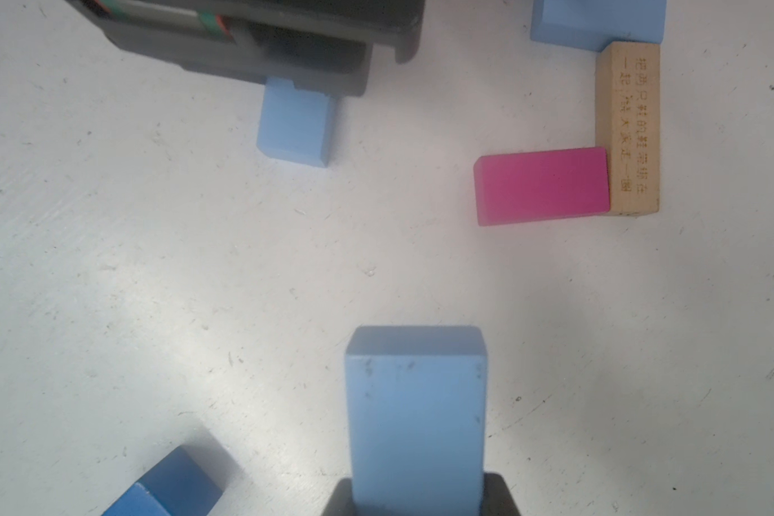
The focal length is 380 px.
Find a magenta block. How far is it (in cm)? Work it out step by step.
Position in the image: (542, 186)
Endpoints: (475, 191), (608, 181)
Size in the image = sqrt((608 - 475)^2 + (191 - 181)^2) = 133 px
Real size: about 6.0 cm
Distance = focal length * real size / size in the image = 380 * 6.0 / 133 = 17.1 cm
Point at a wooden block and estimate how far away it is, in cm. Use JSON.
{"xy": [627, 98], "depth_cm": 17.3}
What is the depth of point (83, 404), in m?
0.17
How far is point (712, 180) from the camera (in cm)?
19.4
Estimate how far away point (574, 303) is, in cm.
18.8
